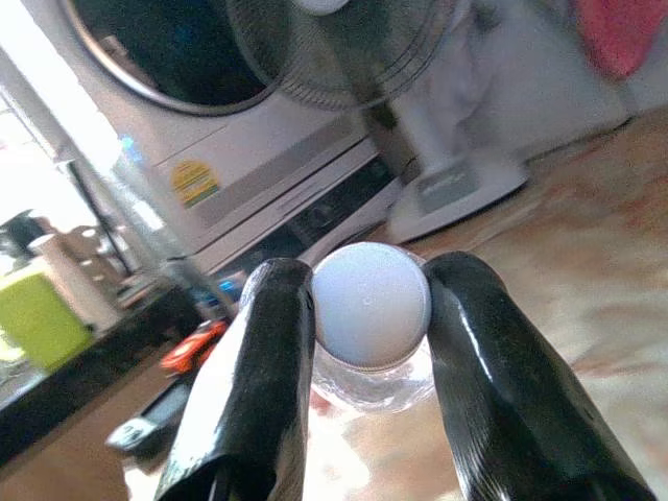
(1) Give me the range from the camera to the white cap at column 370, row 304.
Solution: The white cap at column 370, row 304 is at a depth of 9.2 centimeters.
(2) Estimate, in the real 3D scene, the distance from the white cap at column 370, row 304 to the spot at column 116, row 113.
Solution: The direct distance between the white cap at column 370, row 304 and the spot at column 116, row 113 works out to 86.7 centimeters.
(3) dist the spot at column 523, row 218 to the spot at column 194, row 286?
Solution: Measured in 3D, the distance from the spot at column 523, row 218 to the spot at column 194, row 286 is 67.5 centimeters.
(4) Need the closer of the spot at column 116, row 113 and the spot at column 523, row 218 to the camera.
Solution: Looking at the spot at column 116, row 113 and the spot at column 523, row 218, what sits nearer the lens is the spot at column 523, row 218.
(5) Check whether the distance from the camera to the spot at column 432, row 49 exceeds 100 centimeters.
Solution: No
(6) Does the spot at column 194, row 286 lie beyond 200 centimeters of the camera?
Solution: No
(7) Using depth, how far is the spot at column 432, row 49 from the spot at column 215, row 115?
Solution: Between the spot at column 432, row 49 and the spot at column 215, row 115, the distance is 45.9 centimeters.
